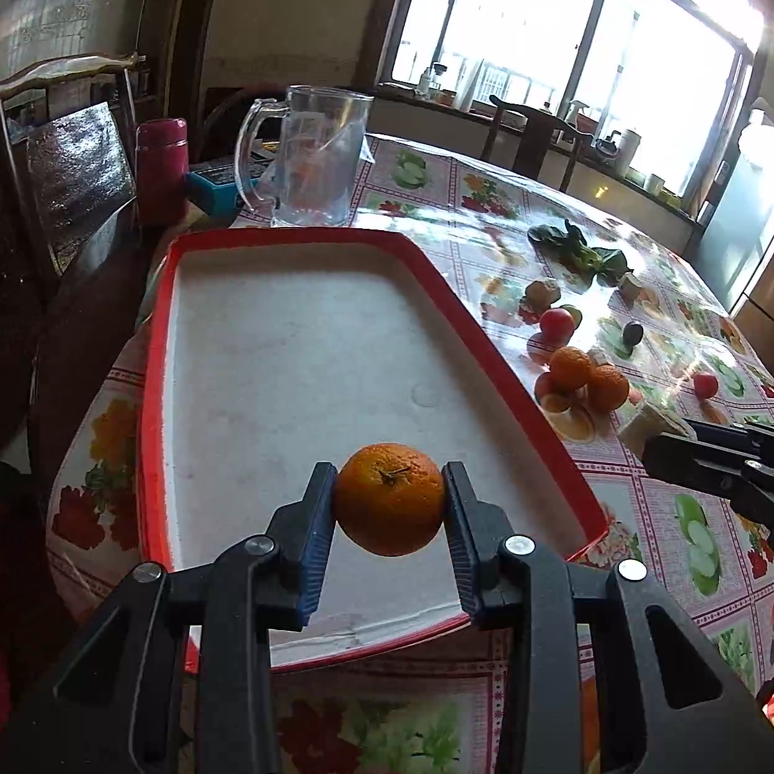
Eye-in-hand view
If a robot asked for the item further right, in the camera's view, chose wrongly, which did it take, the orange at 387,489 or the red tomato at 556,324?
The orange.
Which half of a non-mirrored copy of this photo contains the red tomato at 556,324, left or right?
Right.
